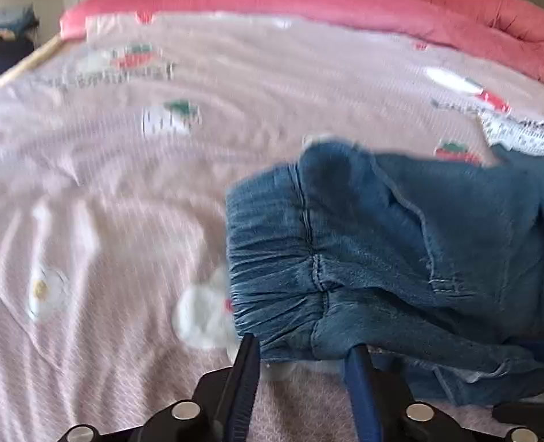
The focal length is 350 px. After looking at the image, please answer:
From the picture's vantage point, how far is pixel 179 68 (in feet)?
1.51

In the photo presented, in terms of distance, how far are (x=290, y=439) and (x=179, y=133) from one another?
27.6cm

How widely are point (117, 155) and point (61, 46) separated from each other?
672mm

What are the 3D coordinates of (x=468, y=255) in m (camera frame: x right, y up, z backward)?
(0.108, -0.017, -0.173)

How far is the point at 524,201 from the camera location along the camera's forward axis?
0.22m

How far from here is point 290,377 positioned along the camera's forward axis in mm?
162

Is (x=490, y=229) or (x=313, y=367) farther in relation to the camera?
(x=490, y=229)

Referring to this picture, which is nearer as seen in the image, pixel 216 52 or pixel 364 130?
pixel 364 130

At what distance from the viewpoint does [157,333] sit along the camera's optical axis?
6.79 inches

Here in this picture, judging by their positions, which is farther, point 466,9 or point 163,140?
point 466,9

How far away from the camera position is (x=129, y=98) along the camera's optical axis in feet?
1.24

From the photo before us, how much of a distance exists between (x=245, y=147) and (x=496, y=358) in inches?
10.12

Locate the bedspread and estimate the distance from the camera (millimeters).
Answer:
[99,182], 262 millimeters

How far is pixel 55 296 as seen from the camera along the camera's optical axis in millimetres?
175

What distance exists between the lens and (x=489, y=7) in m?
0.91

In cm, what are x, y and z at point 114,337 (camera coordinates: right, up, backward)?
(-8.5, -5.9, -16.7)

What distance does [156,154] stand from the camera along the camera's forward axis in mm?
295

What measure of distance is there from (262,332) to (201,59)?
46.8 centimetres
